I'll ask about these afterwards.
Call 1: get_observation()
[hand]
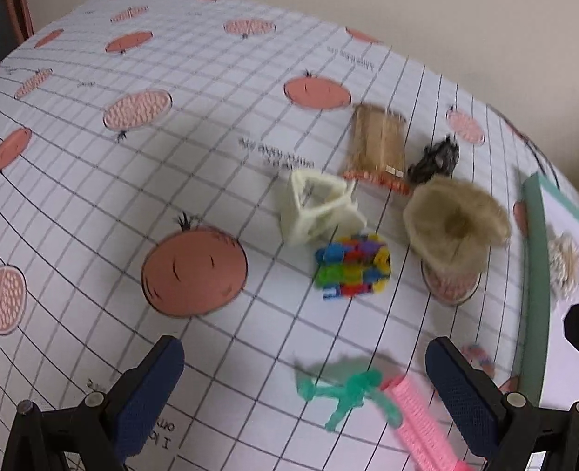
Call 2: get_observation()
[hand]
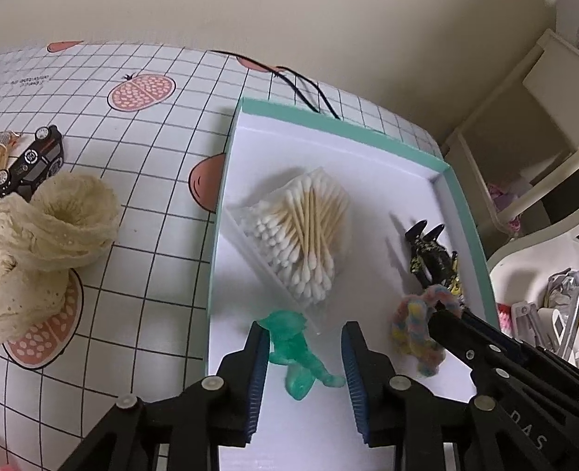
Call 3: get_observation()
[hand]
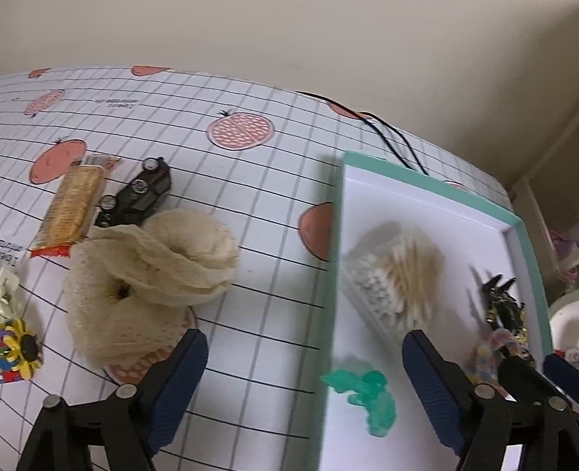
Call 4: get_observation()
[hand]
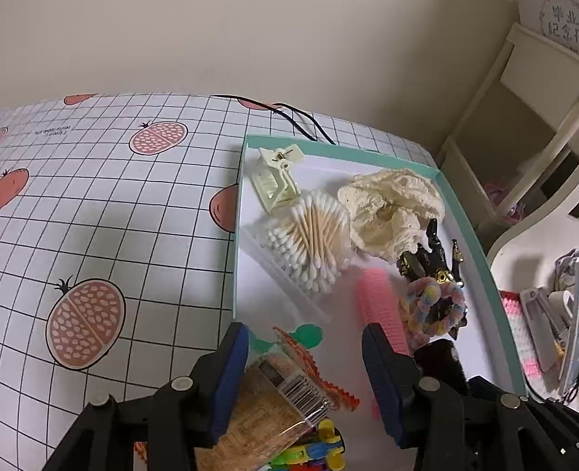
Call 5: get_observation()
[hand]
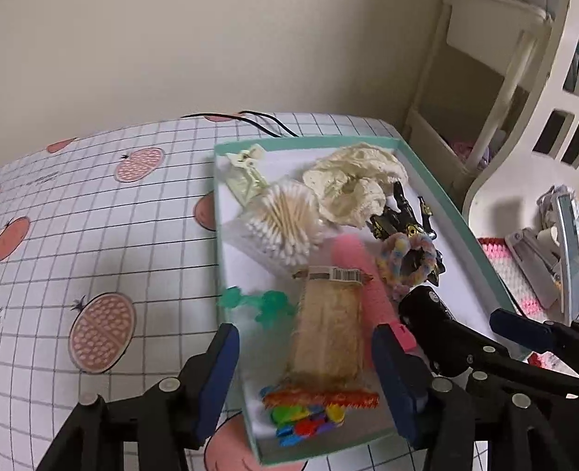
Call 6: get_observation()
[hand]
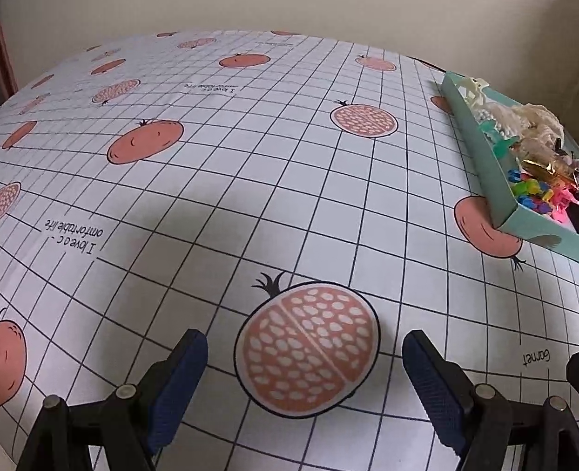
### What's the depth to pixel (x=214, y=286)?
0.139 meters

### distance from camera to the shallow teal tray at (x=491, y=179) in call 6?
0.188 meters

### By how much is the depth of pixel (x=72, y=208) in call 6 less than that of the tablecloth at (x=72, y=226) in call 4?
0.026 meters

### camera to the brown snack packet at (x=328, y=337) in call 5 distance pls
0.140 meters

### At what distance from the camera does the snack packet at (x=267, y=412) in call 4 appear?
0.093 meters

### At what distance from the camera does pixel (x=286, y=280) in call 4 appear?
0.196 meters

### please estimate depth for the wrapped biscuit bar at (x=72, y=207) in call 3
0.165 meters

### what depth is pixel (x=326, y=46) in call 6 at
0.415 meters

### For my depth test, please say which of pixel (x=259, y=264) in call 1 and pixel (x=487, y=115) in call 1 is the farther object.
pixel (x=487, y=115) in call 1

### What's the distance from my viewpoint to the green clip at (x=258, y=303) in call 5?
0.179 meters

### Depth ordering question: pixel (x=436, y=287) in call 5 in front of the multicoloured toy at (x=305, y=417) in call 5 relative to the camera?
no

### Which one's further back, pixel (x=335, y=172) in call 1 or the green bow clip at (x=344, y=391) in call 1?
pixel (x=335, y=172) in call 1

